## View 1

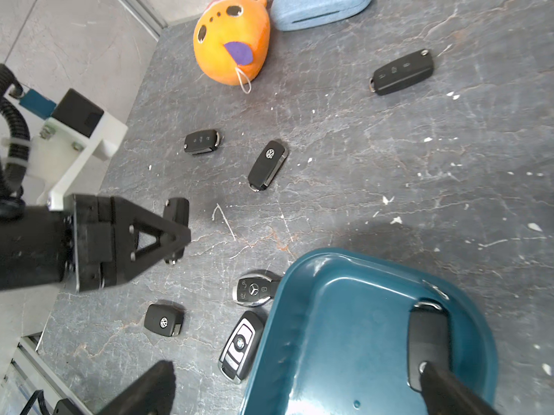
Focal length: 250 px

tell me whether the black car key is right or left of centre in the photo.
right

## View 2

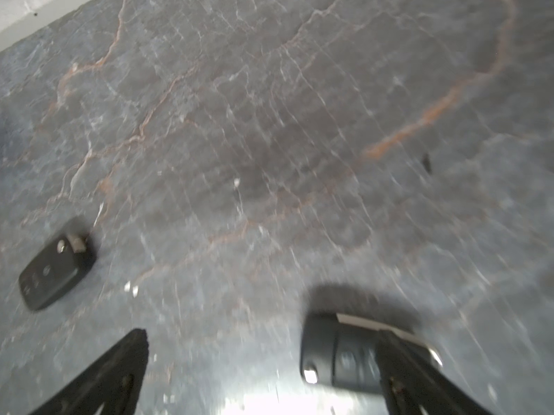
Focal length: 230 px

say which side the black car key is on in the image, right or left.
left

